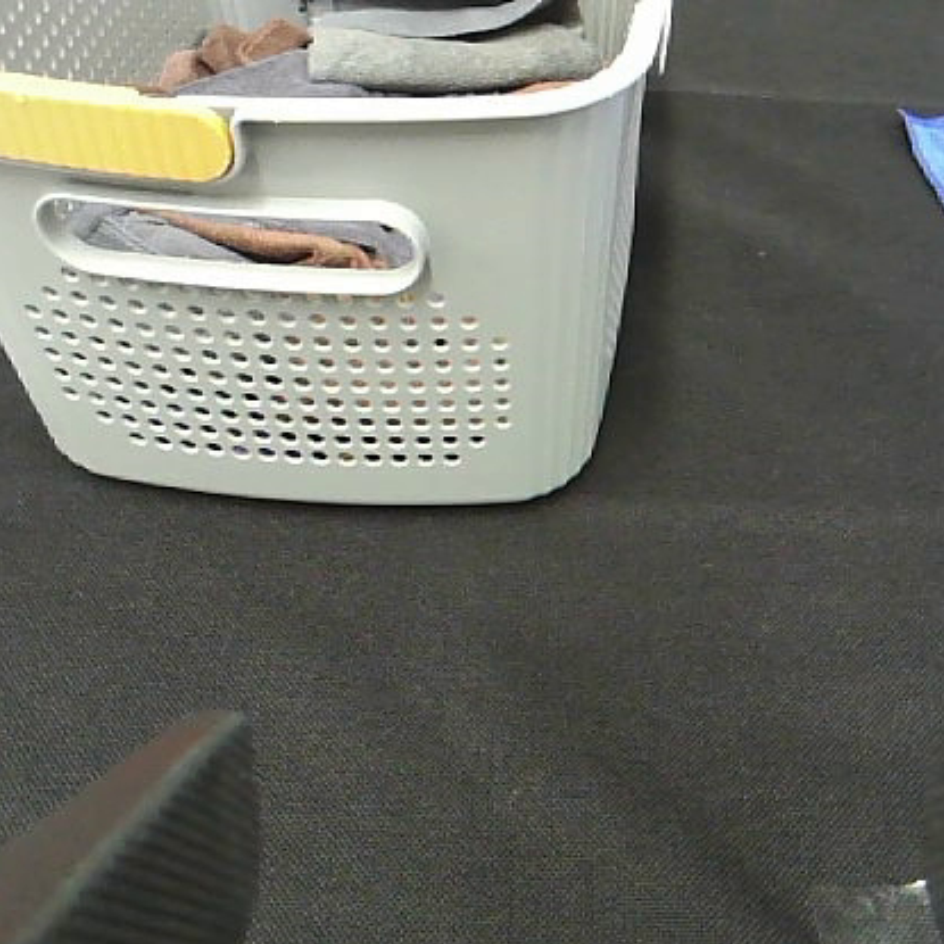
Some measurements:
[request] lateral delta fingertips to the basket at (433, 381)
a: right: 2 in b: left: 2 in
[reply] b
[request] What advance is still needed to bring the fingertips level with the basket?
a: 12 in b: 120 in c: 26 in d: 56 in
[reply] a
